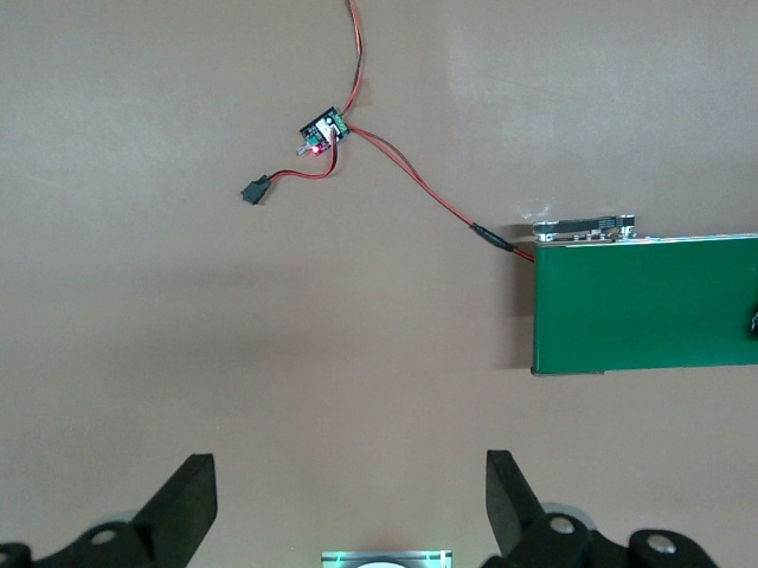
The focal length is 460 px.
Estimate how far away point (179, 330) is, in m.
0.607
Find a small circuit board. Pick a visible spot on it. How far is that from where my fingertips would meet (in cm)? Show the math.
Where the fingertips would meet: pixel (353, 462), depth ≈ 16.4 cm
Small circuit board: pixel (316, 133), depth ≈ 53.5 cm
Ahead = object depth - fingertip depth = 53.5 - 16.4 = 37.1 cm
Right of the fingertips ≈ -6.7 cm
Down from the fingertips ≈ -24.5 cm
Straight-line distance = √(ahead² + right² + down²) = √(37.1² + (-6.7)² + (-24.5)²) = 45.0 cm
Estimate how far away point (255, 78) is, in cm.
53.0
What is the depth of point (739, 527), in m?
0.657
